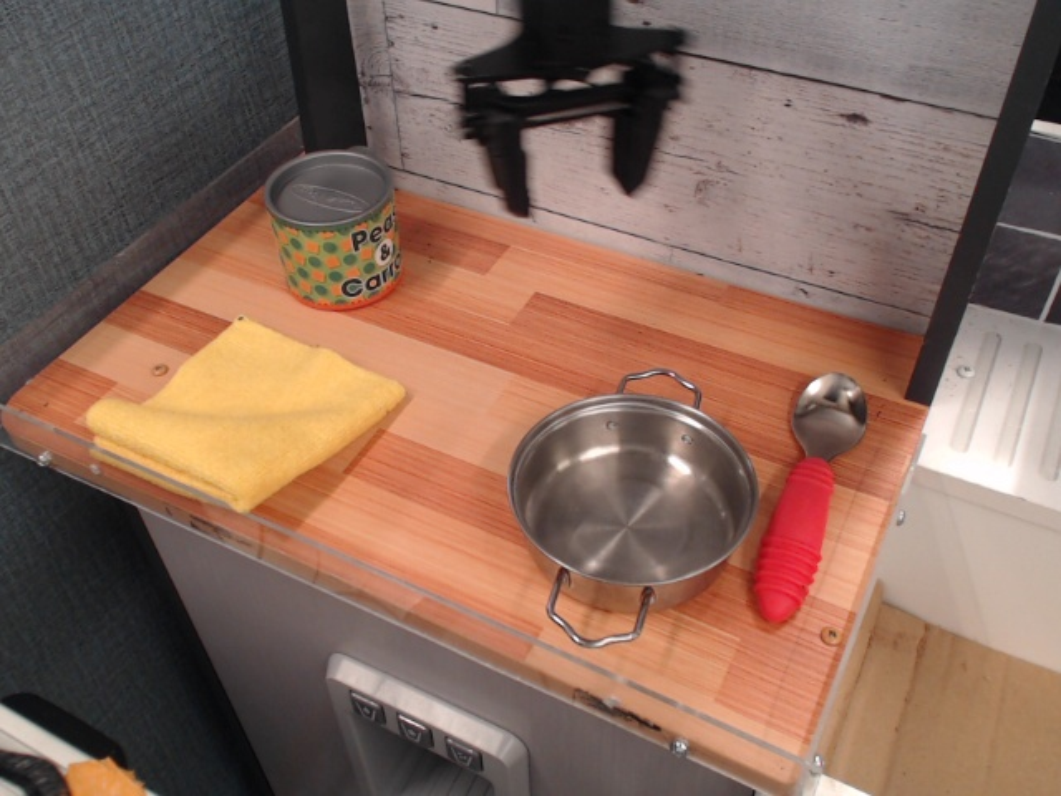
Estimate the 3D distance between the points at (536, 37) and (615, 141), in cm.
6.9
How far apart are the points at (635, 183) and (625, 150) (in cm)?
1.5
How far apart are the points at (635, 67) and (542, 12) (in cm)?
5.4
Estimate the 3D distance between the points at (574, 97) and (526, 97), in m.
0.020
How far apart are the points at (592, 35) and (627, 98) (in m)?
0.040
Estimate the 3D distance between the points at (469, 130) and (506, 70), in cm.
2.9
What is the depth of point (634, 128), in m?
0.436
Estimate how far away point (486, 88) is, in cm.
41.6
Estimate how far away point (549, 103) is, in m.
0.422
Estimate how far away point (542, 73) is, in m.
0.405
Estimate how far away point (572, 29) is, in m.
0.395
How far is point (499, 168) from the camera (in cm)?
42.5
